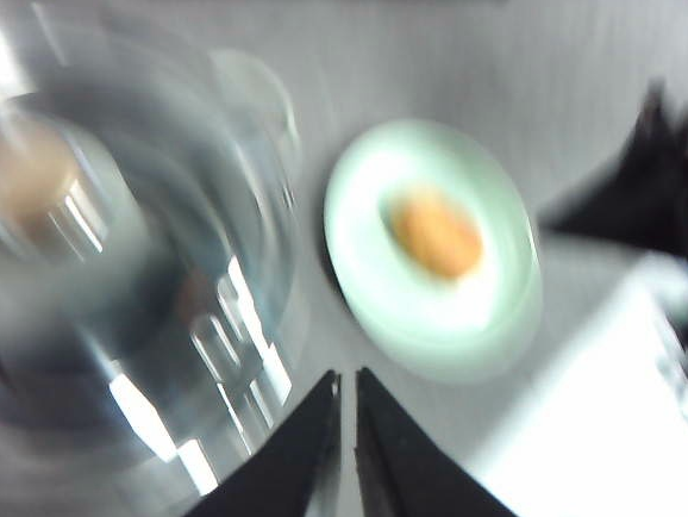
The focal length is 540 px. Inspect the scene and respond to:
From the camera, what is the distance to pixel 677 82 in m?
0.689

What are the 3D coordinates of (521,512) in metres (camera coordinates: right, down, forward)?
(0.147, 0.210, 0.447)

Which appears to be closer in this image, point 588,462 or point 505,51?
point 588,462

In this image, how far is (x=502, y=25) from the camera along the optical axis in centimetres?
61.9

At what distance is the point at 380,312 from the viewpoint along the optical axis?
1.509 feet

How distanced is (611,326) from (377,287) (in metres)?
0.249

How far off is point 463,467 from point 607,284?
0.814ft

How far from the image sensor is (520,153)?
57.2 cm

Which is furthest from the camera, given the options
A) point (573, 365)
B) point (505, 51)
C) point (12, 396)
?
point (505, 51)

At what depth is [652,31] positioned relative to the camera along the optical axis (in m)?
0.704

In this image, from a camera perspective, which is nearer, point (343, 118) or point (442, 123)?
point (343, 118)

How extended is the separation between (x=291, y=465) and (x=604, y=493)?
19.17 inches

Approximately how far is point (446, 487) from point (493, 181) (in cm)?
50.3

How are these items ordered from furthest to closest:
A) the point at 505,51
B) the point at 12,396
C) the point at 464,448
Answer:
the point at 505,51
the point at 464,448
the point at 12,396

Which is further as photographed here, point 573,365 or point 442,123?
point 442,123

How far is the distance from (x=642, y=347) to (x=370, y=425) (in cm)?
53.1

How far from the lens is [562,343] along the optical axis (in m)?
0.511

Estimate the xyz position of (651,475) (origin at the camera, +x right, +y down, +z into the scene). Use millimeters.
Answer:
(282, 199, 493)

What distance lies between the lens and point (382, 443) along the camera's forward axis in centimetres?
9.1

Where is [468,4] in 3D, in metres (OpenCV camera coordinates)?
(0.141, -0.288, 0.611)

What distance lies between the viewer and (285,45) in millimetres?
518

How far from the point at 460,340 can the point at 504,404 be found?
68 mm

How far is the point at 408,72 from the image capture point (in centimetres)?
55.7
